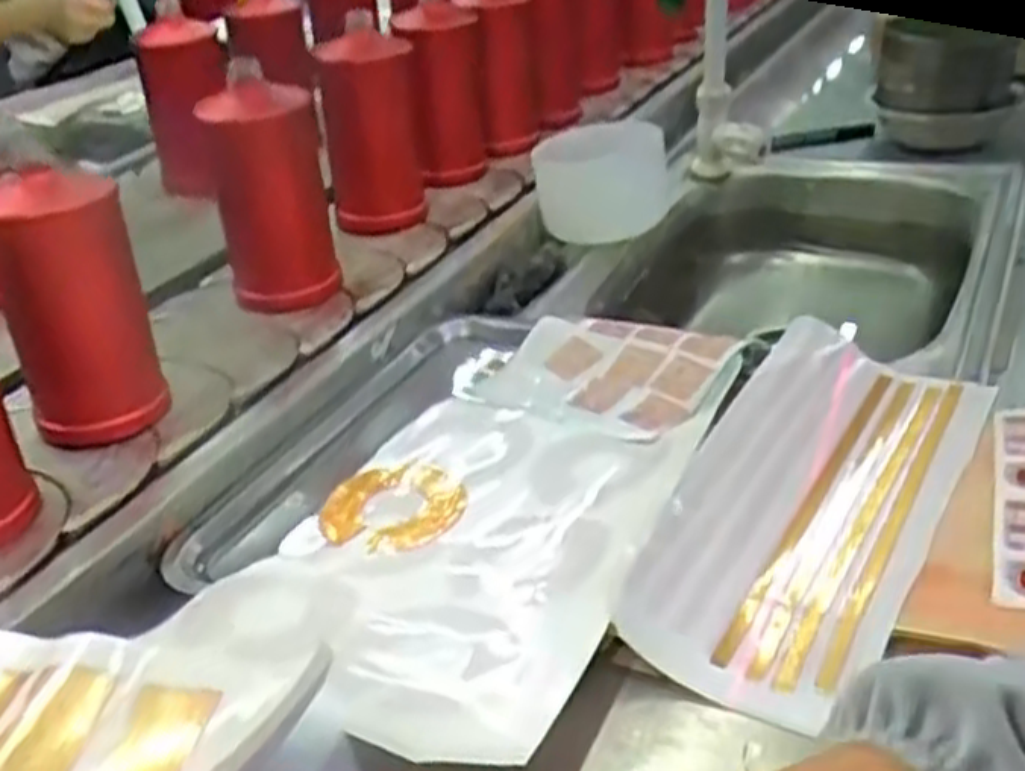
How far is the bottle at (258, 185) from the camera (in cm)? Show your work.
Opposite edges: (243, 57), (285, 313)
True span ≈ 21.4 cm
Span in pixels = sqrt((285 - 243)^2 + (313 - 57)^2) = 259 px
Focal length ≈ 1050 px
Depth = focal length * true span / span in pixels = 1050 * 21.4 / 259 = 86.8 cm
